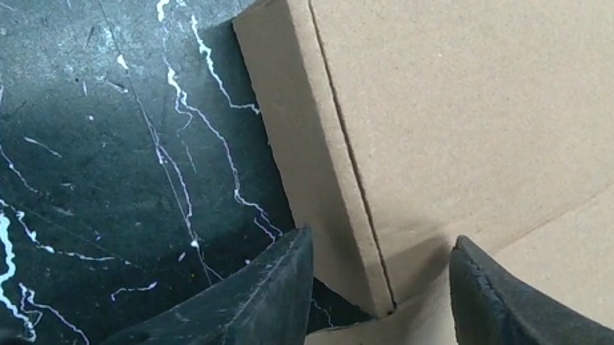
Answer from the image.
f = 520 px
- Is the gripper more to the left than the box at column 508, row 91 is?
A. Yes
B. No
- A
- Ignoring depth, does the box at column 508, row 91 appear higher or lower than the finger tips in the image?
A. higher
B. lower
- A
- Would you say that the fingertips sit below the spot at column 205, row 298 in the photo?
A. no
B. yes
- A
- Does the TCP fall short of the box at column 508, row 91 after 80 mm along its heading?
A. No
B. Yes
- A
